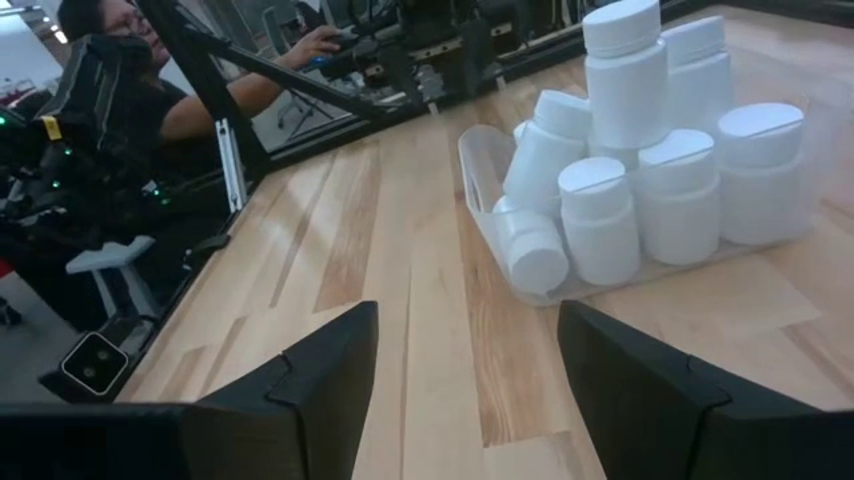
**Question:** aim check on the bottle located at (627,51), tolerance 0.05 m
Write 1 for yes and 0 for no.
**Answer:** 0

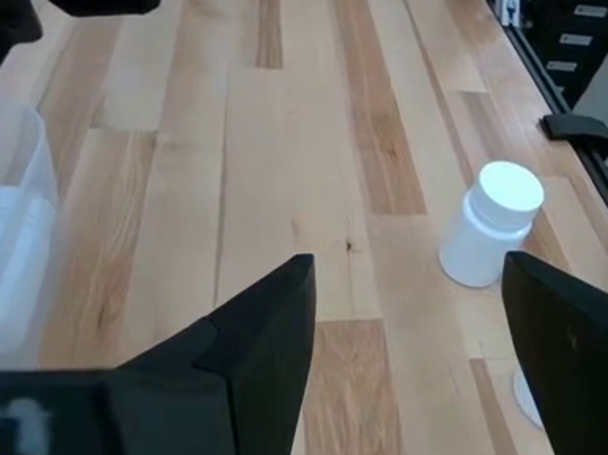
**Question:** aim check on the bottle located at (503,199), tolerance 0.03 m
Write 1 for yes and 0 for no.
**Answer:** 0

